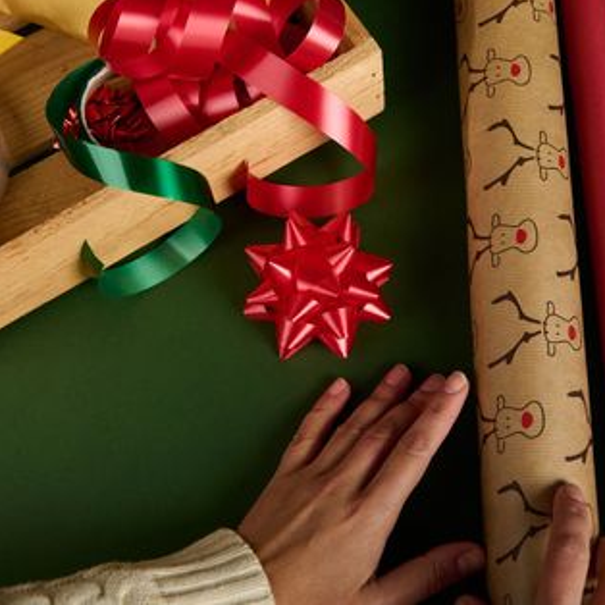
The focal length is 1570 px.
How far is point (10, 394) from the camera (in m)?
0.915
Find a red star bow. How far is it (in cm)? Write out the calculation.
Pixel: (316, 286)
Opposite edges: (245, 303), (390, 268)
Apparent span = √((390 - 245)² + (303 - 268)²) = 149 px
Actual span ≈ 8.4 cm
Depth = focal length · actual span / apparent span = 1570 · 8.4 / 149 = 88.5 cm
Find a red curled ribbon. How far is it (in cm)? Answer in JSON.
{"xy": [236, 70], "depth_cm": 87.8}
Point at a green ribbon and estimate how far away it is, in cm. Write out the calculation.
Pixel: (135, 182)
Opposite edges: (64, 78), (180, 268)
Apparent span = √((180 - 64)² + (268 - 78)²) = 223 px
Actual span ≈ 12.7 cm
Depth = focal length · actual span / apparent span = 1570 · 12.7 / 223 = 89.4 cm
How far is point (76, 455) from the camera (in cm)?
90.0
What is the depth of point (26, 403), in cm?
91.3
